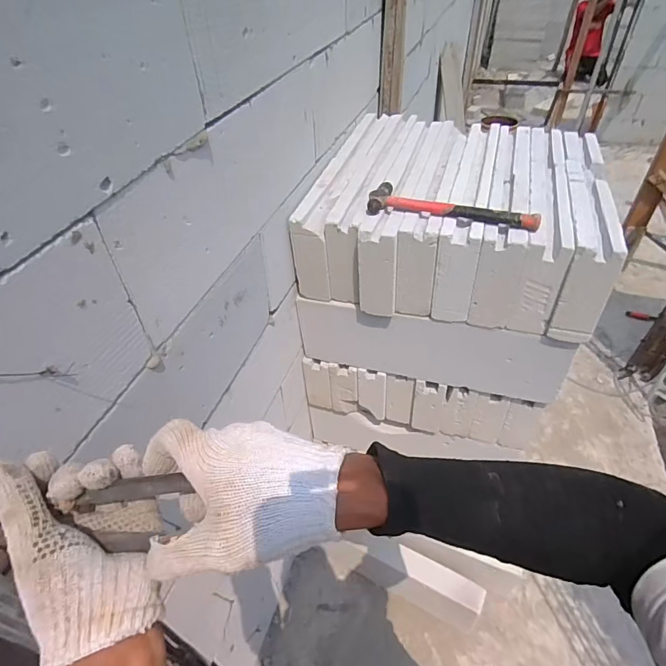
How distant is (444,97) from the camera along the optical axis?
227.6 centimetres

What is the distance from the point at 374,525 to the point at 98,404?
0.355 metres

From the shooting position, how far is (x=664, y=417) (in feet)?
6.540

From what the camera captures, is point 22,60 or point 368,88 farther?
point 368,88

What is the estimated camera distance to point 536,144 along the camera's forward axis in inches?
40.34

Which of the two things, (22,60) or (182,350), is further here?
(182,350)

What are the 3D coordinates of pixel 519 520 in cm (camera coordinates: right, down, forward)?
(12.9, 12.9, 30.1)

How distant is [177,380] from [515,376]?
69.3cm

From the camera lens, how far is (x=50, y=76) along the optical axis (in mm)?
354

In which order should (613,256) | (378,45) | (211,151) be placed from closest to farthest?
(211,151), (613,256), (378,45)

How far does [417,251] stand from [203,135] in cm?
41.7

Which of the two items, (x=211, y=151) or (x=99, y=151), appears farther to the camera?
(x=211, y=151)

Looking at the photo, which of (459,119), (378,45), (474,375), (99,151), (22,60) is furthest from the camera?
(459,119)

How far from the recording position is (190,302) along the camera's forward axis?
0.612 meters

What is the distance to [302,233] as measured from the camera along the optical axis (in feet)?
2.814

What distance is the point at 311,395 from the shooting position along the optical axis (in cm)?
124.2

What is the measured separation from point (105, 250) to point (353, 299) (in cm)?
57.5

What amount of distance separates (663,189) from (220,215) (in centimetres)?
228.4

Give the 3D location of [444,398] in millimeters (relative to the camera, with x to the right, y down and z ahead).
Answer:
(272, 160, 1063)

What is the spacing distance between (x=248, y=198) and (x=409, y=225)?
0.295 meters

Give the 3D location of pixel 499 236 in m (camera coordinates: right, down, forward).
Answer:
(0.290, -0.168, 0.760)

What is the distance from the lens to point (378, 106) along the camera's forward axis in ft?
4.172

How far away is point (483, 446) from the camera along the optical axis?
3.783 feet
